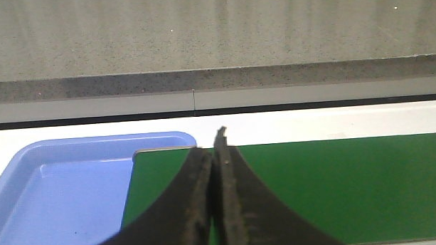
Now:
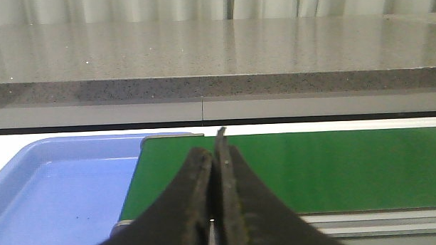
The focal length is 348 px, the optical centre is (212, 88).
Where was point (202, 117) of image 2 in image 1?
[194, 107]
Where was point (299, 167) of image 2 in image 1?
[289, 188]
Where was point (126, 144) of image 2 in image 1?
[120, 146]
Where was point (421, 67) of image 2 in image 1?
[416, 55]
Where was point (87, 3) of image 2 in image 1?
out of view
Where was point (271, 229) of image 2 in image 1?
on the gripper
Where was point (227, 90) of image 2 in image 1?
[219, 82]
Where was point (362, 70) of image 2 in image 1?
[356, 59]
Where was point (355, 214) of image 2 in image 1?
out of view
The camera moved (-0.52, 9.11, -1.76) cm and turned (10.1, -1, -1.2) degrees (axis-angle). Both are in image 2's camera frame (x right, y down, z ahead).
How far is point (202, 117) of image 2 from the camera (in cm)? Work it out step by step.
Match in image 1: (194, 107)
Lens distortion: small
Corrected for the turn = (194, 107) rotated by (-10.1, 1, 1.2) degrees = (199, 169)
Parallax in y = 169 − 117 = 52 px
Pixels from centre = 169 − 88 = 81 px
Depth = (focal length × move down − pixels from centre × move ahead) ÷ parallax = (348 × 9.11 − 81 × (-1.76)) ÷ 52 = (3170.28 − (-142.56)) ÷ 52 = 3312.84 ÷ 52 = 63.7 cm
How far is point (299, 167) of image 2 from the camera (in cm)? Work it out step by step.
Match in image 1: (289, 188)
Lens distortion: small
Corrected for the turn = (289, 188) rotated by (-10.1, 1, 1.2) degrees = (298, 261)
Parallax in y = 261 − 167 = 94 px
Pixels from centre = 261 − 88 = 173 px
Depth = (focal length × move down − pixels from centre × move ahead) ÷ parallax = (348 × 9.11 − 173 × (-1.76)) ÷ 94 = (3170.28 − (-304.48)) ÷ 94 = 3474.76 ÷ 94 = 37.0 cm
